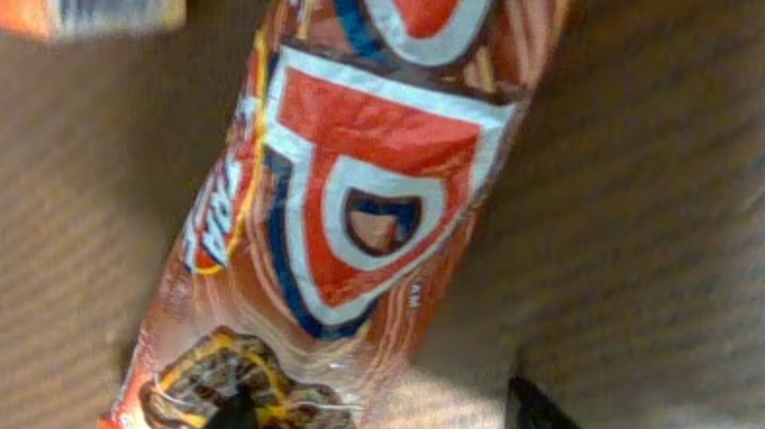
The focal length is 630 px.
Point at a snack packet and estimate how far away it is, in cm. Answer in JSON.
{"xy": [406, 35], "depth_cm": 6.0}
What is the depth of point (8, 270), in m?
0.135
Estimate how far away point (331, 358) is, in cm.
8.3
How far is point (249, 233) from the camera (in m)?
0.076
